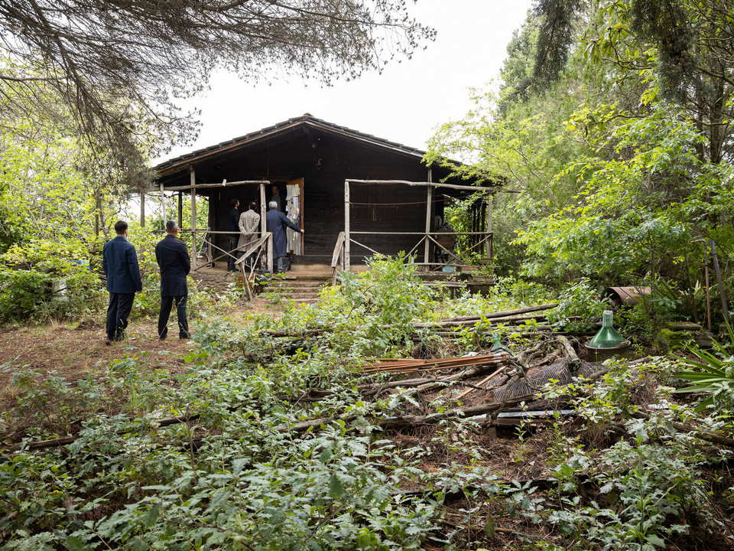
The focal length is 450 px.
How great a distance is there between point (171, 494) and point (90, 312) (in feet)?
23.5

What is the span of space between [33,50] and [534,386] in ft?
19.0

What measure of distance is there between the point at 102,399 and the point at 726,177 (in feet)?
20.3

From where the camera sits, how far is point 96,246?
29.8 ft

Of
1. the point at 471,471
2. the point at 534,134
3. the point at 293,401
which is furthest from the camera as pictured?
the point at 534,134

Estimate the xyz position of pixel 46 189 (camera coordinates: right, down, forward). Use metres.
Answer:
(-7.86, -2.10, 11.02)

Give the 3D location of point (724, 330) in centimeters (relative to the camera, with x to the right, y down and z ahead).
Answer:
(382, 59, 488)

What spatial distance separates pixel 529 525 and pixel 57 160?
13420mm

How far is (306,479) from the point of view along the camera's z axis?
7.16 feet

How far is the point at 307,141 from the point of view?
42.5 ft

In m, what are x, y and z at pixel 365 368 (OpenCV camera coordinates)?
(-0.01, 0.92, 4.46)

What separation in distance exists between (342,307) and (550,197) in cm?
829

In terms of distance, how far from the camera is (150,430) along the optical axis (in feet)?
10.3

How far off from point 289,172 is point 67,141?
538 centimetres

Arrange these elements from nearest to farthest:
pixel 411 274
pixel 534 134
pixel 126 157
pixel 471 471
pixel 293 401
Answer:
pixel 471 471 < pixel 293 401 < pixel 126 157 < pixel 411 274 < pixel 534 134

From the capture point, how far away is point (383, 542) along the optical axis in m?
2.11

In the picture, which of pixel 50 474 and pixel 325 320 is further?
pixel 325 320

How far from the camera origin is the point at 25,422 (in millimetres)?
3605

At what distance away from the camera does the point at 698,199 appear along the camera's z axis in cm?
481

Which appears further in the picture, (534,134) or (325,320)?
(534,134)

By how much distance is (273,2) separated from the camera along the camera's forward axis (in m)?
4.27

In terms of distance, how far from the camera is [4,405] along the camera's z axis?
4033 mm

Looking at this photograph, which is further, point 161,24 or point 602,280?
point 602,280
